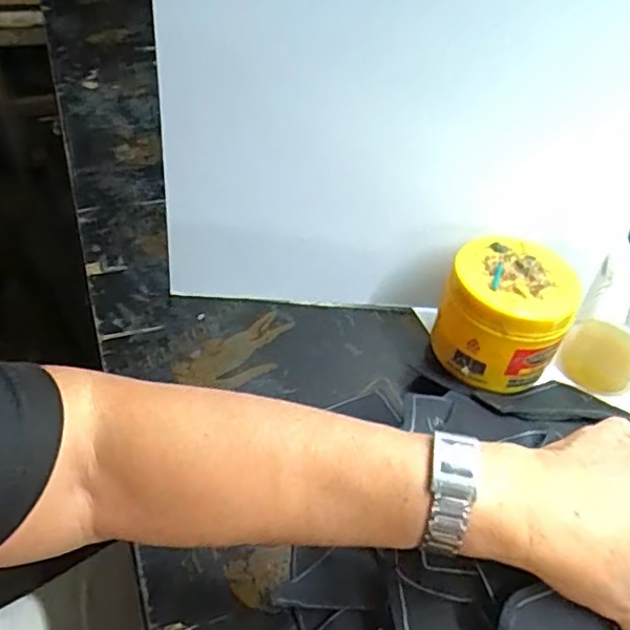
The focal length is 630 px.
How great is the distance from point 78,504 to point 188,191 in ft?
0.890

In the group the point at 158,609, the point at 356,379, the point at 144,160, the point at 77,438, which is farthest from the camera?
the point at 144,160

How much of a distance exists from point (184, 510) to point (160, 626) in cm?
12.0

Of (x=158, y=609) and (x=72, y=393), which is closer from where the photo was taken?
(x=72, y=393)

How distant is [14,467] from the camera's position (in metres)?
0.244

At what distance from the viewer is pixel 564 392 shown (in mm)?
492

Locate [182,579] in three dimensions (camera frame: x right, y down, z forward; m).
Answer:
(-0.079, 0.158, 0.374)

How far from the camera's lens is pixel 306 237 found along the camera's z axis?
0.530 metres

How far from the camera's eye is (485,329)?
44.7 centimetres

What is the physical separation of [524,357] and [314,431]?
22.1 cm

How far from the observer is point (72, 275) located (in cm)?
102.4

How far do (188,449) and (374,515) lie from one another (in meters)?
0.089

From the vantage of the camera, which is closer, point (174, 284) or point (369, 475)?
point (369, 475)

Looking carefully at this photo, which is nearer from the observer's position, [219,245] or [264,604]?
[264,604]

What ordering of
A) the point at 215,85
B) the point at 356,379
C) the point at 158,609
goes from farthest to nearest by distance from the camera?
the point at 356,379, the point at 215,85, the point at 158,609

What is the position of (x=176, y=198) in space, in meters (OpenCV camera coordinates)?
(-0.107, -0.090, 0.486)

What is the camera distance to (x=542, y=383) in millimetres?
500

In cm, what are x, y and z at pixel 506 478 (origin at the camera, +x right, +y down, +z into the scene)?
(8.7, 7.4, 28.4)

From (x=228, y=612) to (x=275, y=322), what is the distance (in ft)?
0.769

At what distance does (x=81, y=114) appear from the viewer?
75.6 centimetres

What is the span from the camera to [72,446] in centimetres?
26.5

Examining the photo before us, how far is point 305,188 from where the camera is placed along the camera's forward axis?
0.502m

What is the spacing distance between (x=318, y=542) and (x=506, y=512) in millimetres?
86
